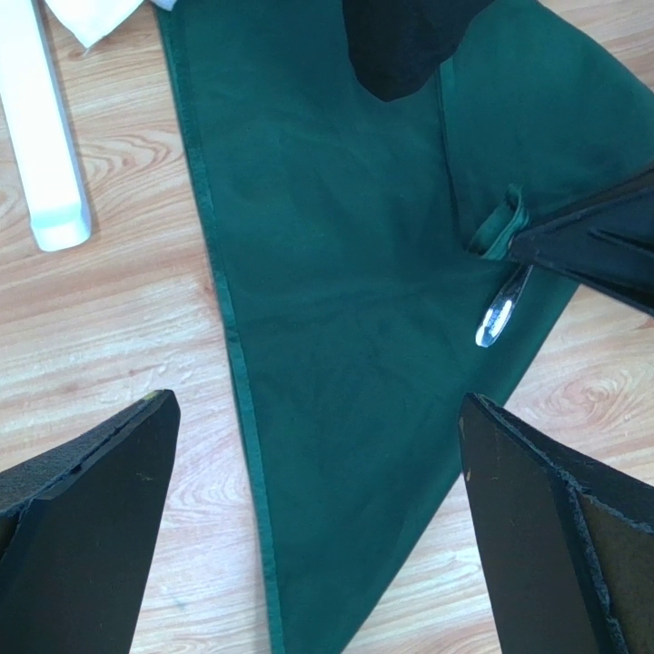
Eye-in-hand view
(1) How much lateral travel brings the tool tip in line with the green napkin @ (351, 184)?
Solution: Right 18 millimetres
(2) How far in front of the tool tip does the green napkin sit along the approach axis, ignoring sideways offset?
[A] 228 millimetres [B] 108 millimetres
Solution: [A] 228 millimetres
